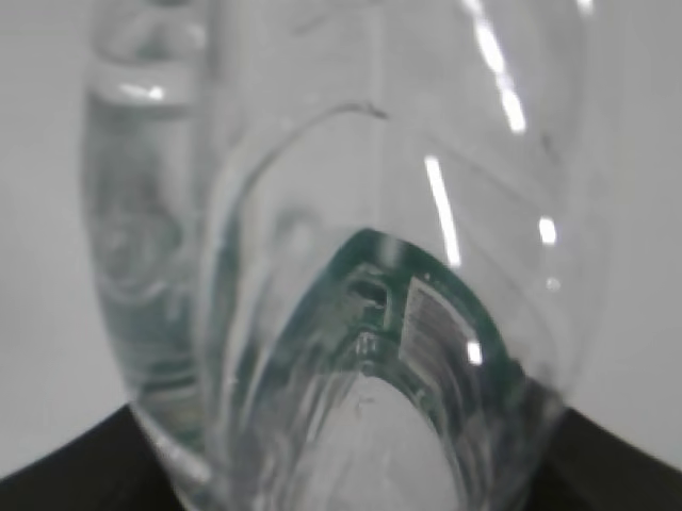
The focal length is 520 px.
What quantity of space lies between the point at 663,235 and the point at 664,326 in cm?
4.5

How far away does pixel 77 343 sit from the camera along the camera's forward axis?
12.53 inches

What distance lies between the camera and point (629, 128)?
0.271 meters

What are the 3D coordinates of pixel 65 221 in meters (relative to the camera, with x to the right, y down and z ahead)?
(-0.153, -0.008, 0.291)

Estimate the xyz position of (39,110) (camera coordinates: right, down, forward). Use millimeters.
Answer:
(-149, -62, 260)

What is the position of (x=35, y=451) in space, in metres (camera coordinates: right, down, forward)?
(-0.173, 0.121, 0.296)

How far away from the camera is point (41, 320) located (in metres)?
0.286

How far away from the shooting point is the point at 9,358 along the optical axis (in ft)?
0.875

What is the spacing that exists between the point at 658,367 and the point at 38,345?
32.4 centimetres

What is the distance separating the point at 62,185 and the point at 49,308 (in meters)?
0.068

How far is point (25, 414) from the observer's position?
0.933 feet

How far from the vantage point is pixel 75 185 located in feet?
0.963

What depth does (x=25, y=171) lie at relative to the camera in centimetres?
25.7

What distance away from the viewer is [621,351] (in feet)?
0.890

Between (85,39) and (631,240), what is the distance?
1.000 ft

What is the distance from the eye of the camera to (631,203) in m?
0.270

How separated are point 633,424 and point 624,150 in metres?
0.140

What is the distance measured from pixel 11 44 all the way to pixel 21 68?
12 millimetres
